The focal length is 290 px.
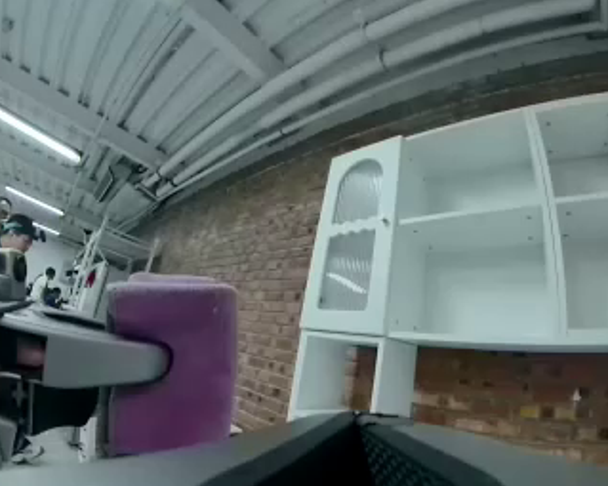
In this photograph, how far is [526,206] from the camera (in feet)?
1.796

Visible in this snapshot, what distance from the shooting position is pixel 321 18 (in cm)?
141.7

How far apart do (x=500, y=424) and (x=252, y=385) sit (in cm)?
115.0

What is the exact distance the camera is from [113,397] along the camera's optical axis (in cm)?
14.9

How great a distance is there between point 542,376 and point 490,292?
0.298 meters

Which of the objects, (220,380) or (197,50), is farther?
(197,50)

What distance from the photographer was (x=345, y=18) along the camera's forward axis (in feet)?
4.503

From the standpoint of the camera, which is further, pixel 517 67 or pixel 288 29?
pixel 288 29

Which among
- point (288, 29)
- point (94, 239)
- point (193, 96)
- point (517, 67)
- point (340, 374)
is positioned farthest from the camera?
point (94, 239)

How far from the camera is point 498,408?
2.126 ft

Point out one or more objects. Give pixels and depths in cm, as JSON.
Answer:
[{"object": "cloth", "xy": [197, 372], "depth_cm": 17.7}]

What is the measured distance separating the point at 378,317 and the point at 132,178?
144.71 inches

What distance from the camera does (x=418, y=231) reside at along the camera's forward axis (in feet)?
2.617

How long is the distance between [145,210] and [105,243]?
925 millimetres

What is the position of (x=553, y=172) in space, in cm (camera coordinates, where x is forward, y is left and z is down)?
(71.1, -78.9, -24.7)

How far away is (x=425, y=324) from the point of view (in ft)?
2.800

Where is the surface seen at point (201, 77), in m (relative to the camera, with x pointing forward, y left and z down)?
(2.065, 0.813, -1.265)

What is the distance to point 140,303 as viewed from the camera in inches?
6.70
